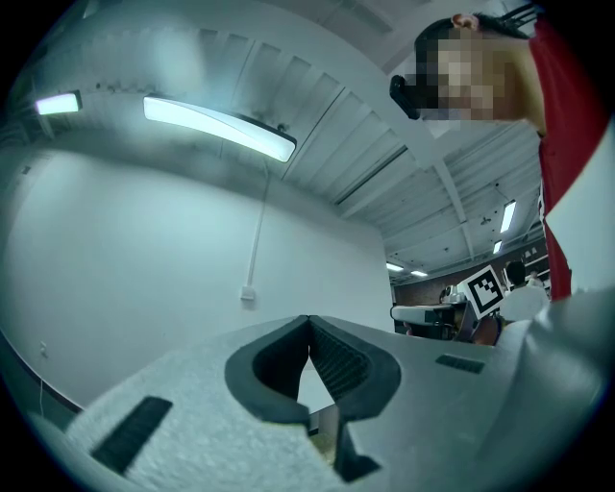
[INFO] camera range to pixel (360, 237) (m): 2.086
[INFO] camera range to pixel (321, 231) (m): 1.679
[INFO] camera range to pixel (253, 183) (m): 1.411
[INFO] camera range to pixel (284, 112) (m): 0.963
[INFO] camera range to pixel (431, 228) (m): 2.451
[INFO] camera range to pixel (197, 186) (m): 1.068
